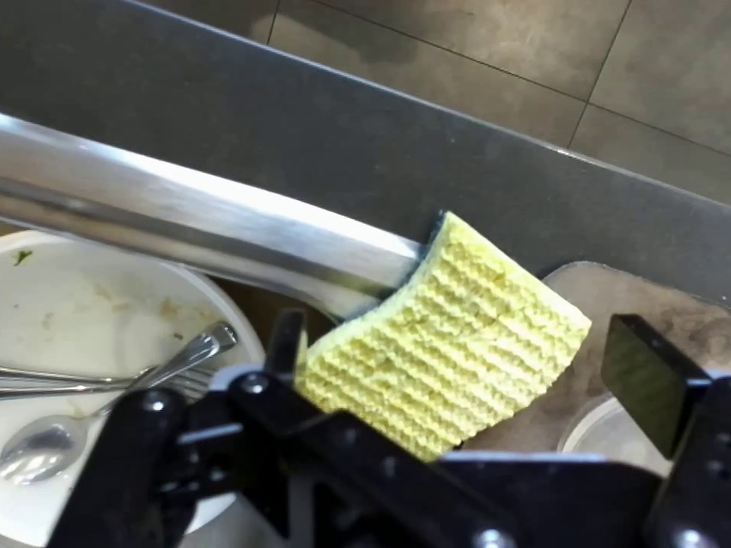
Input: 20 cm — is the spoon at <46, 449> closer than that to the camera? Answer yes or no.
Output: no
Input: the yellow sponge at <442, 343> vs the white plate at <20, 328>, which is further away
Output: the white plate
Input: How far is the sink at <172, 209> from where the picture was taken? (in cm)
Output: 20 cm
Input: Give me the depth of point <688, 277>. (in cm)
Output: 23 cm
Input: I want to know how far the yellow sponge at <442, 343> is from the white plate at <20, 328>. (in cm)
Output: 26 cm
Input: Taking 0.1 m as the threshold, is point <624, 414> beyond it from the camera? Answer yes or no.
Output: yes
